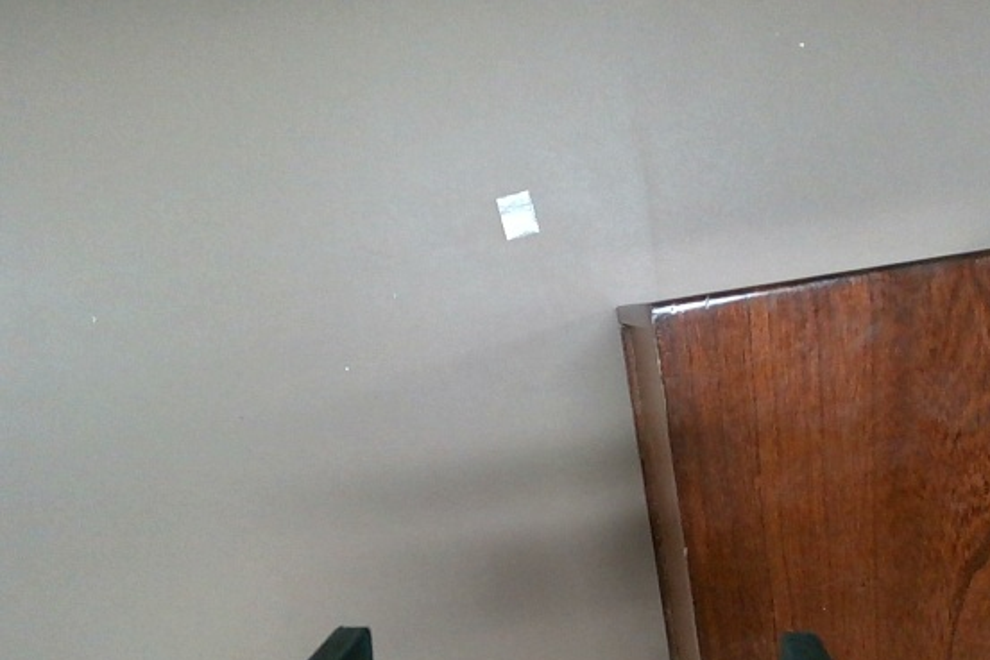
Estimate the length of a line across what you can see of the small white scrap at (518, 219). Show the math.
Real size: about 3.1 cm
Edge pixels: (511, 193), (523, 236)
Apparent size = sqrt((523 - 511)^2 + (236 - 193)^2) = 45 px
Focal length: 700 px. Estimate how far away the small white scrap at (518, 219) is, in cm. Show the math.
Distance from the camera = focal length * real size / apparent size = 700 * 3.1 / 45 = 48.2 cm
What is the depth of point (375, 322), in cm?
49.7
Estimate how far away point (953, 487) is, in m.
0.31
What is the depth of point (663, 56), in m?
0.47
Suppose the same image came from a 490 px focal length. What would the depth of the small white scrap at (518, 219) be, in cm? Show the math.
Distance from the camera = focal length * real size / apparent size = 490 * 3.1 / 45 = 33.8 cm
